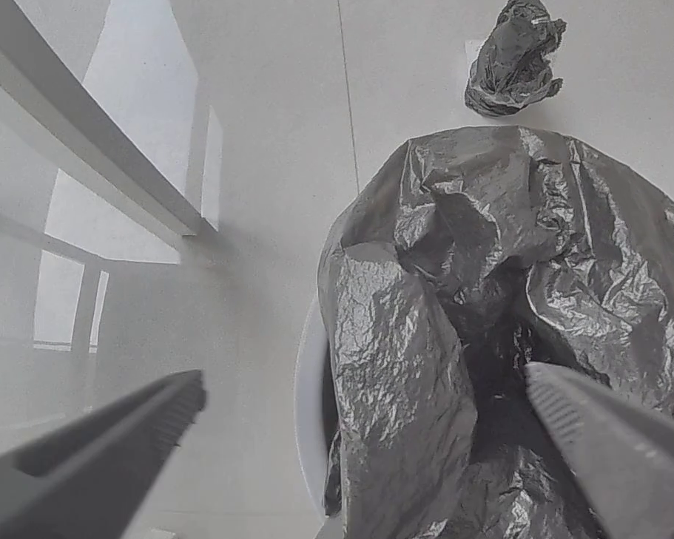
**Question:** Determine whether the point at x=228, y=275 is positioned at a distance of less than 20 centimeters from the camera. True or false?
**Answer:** false

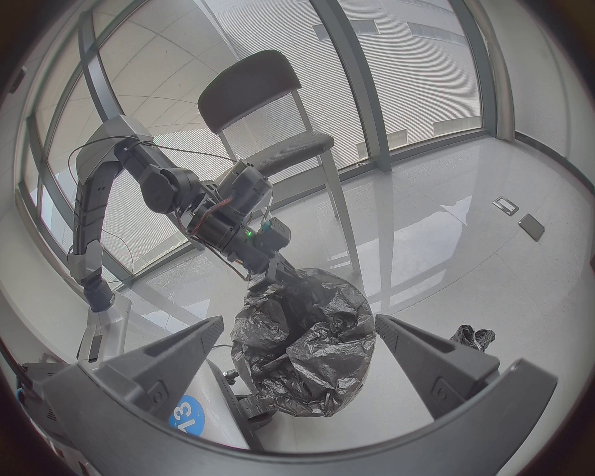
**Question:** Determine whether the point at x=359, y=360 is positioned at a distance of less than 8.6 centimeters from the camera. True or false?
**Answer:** false

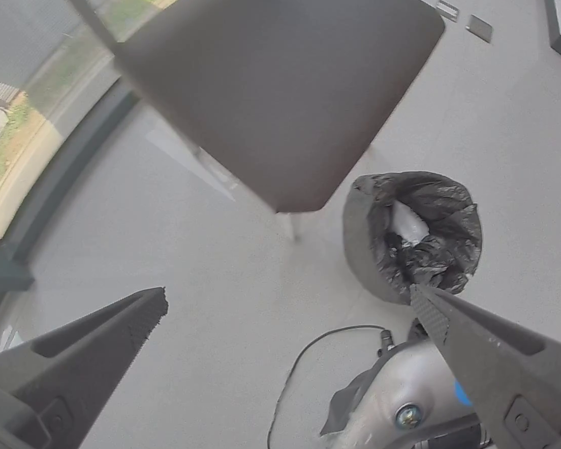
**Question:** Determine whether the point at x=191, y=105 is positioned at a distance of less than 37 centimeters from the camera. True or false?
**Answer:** true

